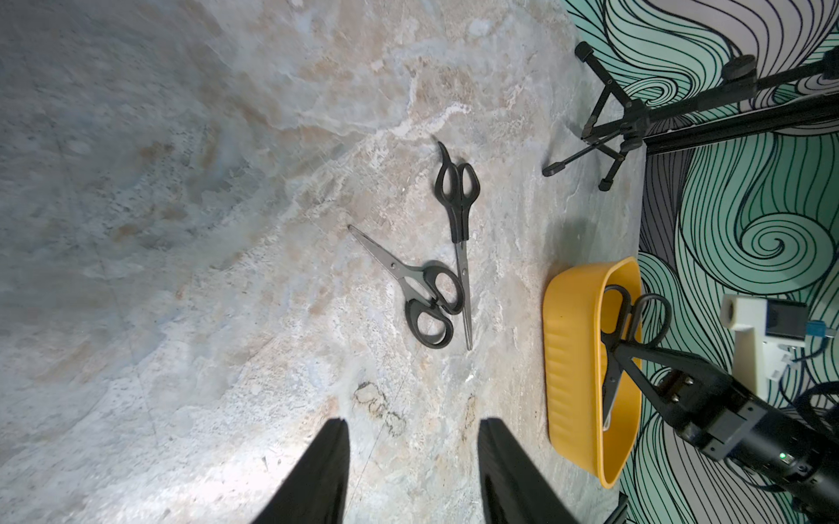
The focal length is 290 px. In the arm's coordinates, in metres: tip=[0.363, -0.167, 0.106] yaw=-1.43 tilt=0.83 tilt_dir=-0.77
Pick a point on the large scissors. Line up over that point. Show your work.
Large scissors: pixel (424, 275)
Going straight down, the gripper lands at: (303, 361)
Offset right in the picture ≈ 0.089 m
Offset up in the picture ≈ 0.045 m
Picture right, in the arm's axes = (cos(yaw), sin(yaw)) = (cos(-1.43), sin(-1.43)) = (0.140, -0.990)
Picture up, in the arm's axes = (-sin(yaw), cos(yaw)) = (0.990, 0.140)
Move = offset right * picture right + offset up * picture up = 0.089 * (0.140, -0.990) + 0.045 * (0.990, 0.140) = (0.057, -0.082) m
New position = tip + move = (0.363, -0.167) + (0.057, -0.082) = (0.420, -0.249) m
Distance to move = sqrt(0.057^2 + (-0.082)^2) = 0.100 m
Lined up already (within 0.02 m)? 0.100 >= 0.02, so no
